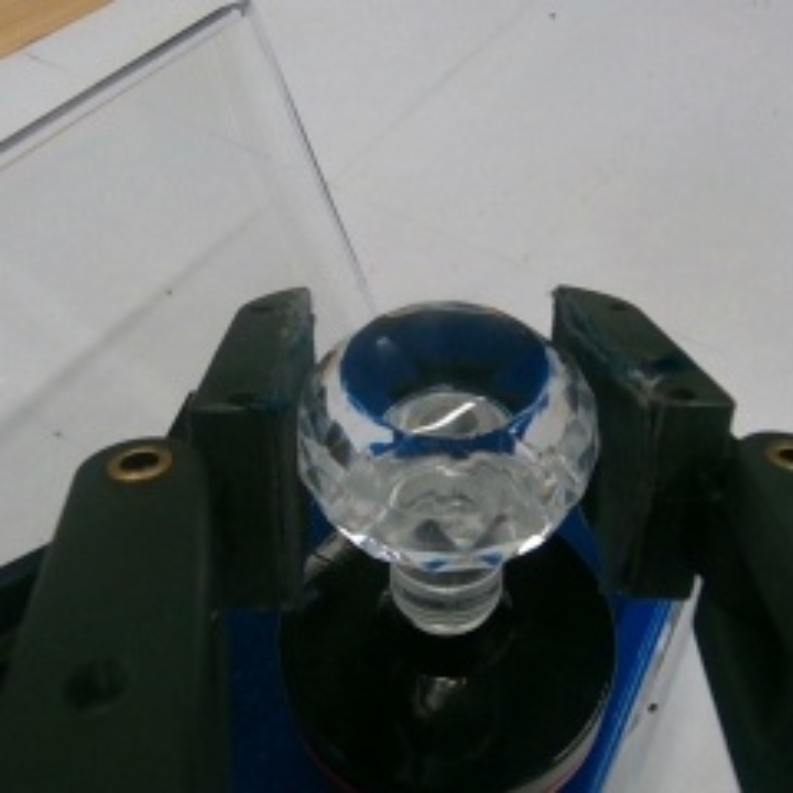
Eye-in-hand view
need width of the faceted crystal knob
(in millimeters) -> 35 mm
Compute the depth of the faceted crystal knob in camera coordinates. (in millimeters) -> 89 mm
